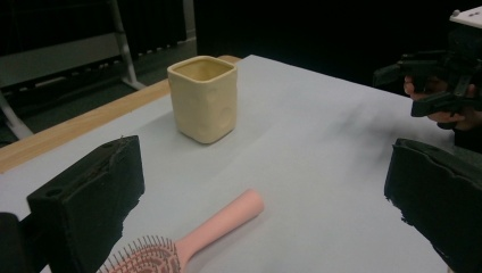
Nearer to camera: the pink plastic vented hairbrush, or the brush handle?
pink plastic vented hairbrush
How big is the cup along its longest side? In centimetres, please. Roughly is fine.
14
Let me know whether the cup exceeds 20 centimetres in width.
No.
